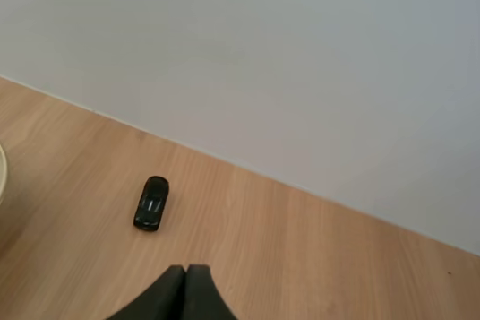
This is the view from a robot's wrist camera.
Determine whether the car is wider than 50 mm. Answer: no
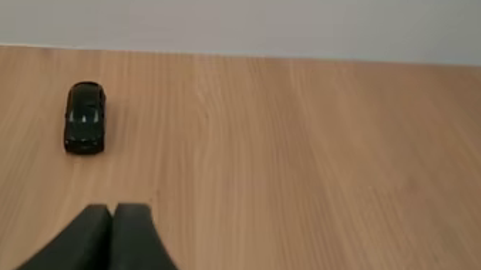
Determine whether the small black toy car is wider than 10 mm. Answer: yes
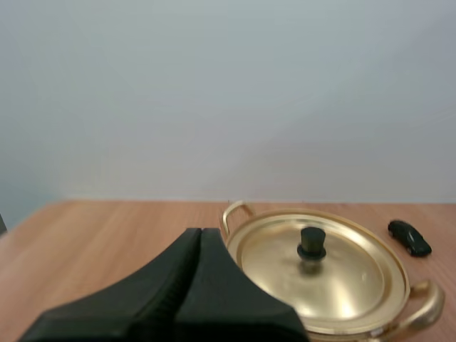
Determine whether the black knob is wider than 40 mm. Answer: no
